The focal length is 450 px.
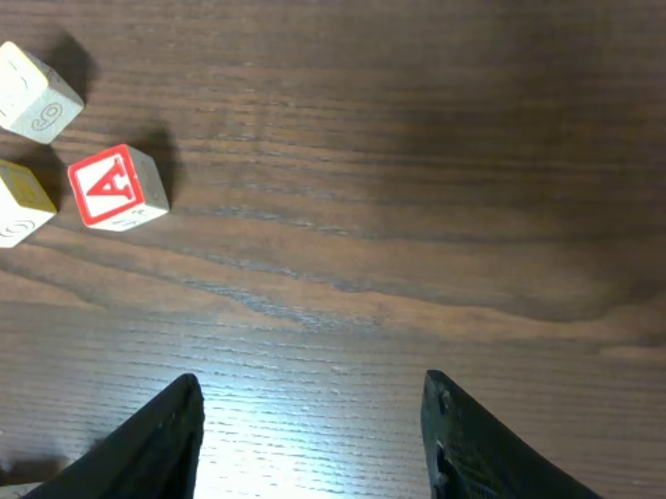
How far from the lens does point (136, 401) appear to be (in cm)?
21.8

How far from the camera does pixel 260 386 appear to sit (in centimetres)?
21.7

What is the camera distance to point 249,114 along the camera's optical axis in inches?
8.72

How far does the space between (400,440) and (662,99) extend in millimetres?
201

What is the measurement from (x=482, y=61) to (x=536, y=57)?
0.025 metres

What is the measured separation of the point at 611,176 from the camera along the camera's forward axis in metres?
0.216

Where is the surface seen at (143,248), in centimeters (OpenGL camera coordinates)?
(-9.5, 0.0, -22.0)

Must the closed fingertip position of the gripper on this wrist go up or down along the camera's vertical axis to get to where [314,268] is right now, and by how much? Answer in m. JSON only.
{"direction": "up", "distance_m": 0.025}

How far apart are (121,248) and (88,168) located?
4.6 centimetres

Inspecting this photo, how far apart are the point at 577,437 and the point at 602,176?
0.398ft

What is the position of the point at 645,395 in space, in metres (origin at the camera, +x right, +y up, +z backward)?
(0.142, -0.067, -0.213)

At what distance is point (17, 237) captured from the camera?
8.42 inches

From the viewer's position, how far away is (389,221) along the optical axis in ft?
0.716

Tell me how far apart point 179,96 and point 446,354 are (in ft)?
0.598

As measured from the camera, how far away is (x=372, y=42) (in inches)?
8.71

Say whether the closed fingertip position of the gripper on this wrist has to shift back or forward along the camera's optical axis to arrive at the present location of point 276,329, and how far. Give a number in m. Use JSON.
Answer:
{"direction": "forward", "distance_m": 0.123}

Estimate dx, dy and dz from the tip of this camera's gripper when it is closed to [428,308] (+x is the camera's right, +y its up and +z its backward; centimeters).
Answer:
(5.1, 0.7, -12.2)

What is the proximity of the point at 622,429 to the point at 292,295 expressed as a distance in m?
0.163

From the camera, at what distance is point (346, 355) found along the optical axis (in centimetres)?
21.7

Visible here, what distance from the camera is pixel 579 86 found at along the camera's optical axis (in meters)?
0.218

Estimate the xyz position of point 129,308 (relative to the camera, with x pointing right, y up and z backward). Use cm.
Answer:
(-10.2, -3.0, -22.0)

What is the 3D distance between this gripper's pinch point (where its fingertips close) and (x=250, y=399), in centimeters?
13.3
